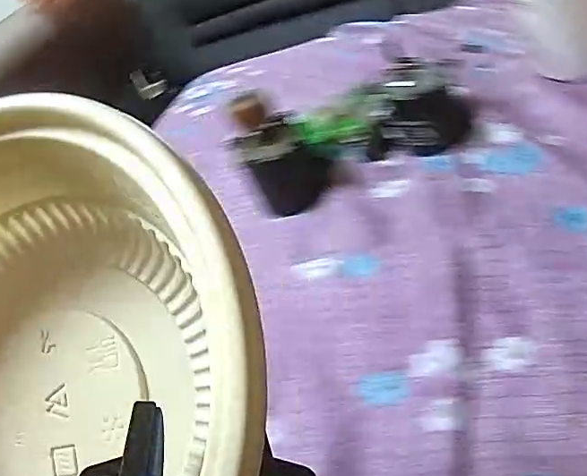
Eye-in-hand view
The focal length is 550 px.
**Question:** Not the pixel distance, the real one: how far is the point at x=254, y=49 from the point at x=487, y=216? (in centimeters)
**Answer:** Best guess: 128.5cm.

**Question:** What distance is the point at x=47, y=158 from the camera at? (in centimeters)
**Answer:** I'd say 13.8cm.

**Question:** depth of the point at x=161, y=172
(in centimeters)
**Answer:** I'd estimate 10.8cm.

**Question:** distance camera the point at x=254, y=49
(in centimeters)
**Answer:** Maybe 149.9cm.

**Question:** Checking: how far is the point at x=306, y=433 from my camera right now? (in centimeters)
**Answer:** Approximately 28.1cm.

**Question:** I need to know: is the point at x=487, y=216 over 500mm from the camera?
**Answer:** no

